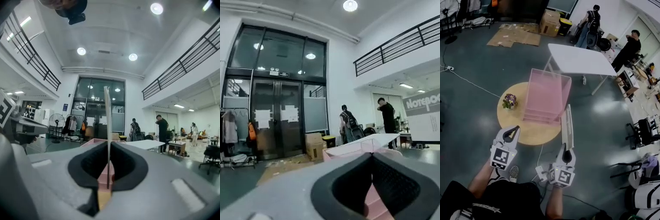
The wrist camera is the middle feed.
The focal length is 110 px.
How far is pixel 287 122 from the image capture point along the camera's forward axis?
11.778 ft

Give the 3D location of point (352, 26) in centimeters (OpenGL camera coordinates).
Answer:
(72.8, 364.3, -383.6)

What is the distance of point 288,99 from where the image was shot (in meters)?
3.647

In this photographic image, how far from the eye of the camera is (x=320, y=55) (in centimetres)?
422.3

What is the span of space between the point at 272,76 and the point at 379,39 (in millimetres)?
3997

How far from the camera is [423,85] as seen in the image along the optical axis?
4135 mm

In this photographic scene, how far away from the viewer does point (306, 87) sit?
392.9cm

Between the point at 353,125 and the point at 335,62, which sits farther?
the point at 335,62

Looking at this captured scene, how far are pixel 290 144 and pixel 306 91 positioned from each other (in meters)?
1.820

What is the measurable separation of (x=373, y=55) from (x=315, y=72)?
2291 millimetres

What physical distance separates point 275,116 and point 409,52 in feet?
14.560

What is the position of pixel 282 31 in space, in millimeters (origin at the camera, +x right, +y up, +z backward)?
(-1990, 2809, -3540)

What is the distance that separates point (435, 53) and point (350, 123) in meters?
2.973

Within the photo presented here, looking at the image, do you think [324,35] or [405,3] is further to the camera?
[324,35]

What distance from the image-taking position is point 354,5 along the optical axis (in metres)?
2.693

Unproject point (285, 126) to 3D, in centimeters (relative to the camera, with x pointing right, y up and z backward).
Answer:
(-143.2, -53.9, -354.6)

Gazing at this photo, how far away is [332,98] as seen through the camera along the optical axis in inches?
157.00

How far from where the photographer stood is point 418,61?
6.424 feet

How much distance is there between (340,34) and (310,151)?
178.80 inches

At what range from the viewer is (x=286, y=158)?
338.3 cm

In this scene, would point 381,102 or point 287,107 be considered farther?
point 287,107
